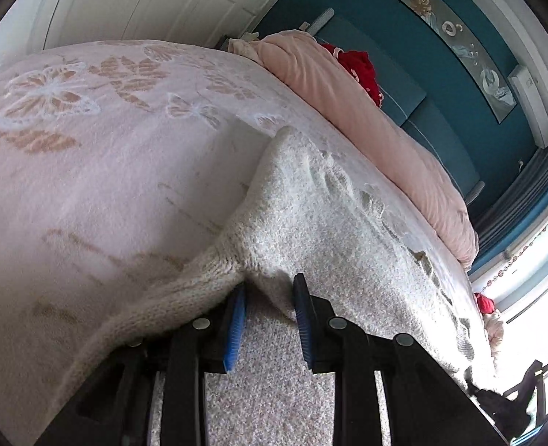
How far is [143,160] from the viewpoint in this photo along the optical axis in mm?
117

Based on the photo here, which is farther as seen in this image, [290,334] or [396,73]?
[396,73]

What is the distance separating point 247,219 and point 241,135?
12.7 centimetres

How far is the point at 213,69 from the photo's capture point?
314mm

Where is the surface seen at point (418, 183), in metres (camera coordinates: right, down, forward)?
(0.614, -0.167, 0.806)

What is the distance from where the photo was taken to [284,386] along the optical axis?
0.088 metres

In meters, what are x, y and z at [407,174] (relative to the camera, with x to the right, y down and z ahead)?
(0.539, -0.197, 0.778)

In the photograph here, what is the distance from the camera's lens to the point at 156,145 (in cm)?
13.1

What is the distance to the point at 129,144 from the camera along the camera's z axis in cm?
11.5

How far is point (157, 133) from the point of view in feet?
0.451

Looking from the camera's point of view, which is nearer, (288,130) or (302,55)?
(288,130)

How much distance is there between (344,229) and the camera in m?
0.185

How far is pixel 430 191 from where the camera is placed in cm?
83.9

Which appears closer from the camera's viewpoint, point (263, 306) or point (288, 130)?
point (263, 306)

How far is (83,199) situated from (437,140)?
2.002m

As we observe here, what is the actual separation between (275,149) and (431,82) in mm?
1840

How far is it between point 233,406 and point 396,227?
1.365 feet

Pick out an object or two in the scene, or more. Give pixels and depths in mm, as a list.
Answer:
- rolled pink duvet (361, 106): 681 mm
- cream knitted sweater (299, 220): 153 mm
- teal headboard (434, 125): 1312 mm
- pink flowered bedspread (87, 161): 88 mm
